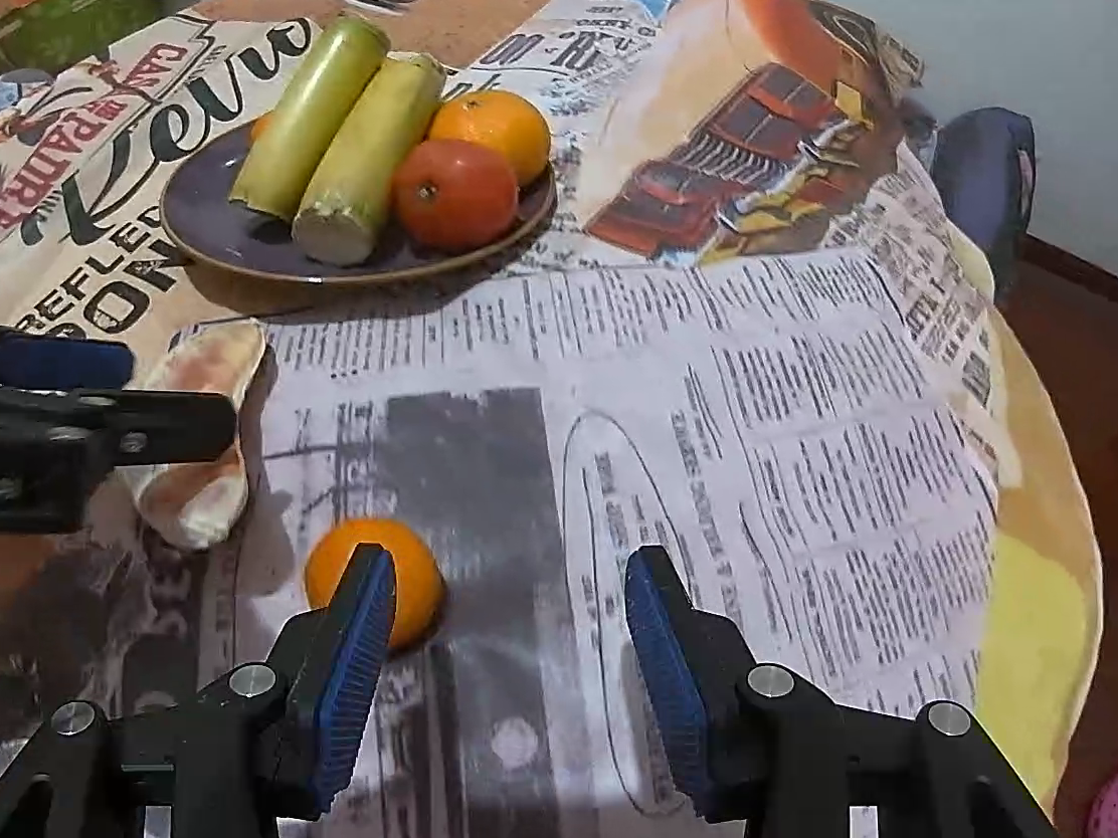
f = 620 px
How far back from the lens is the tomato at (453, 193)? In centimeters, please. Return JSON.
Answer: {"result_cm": 22.6}
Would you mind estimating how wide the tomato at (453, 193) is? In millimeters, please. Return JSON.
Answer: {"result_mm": 49}
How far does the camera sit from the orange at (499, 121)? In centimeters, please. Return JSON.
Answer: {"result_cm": 26.0}
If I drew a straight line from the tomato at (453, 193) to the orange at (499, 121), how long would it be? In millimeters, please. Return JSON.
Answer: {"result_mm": 61}
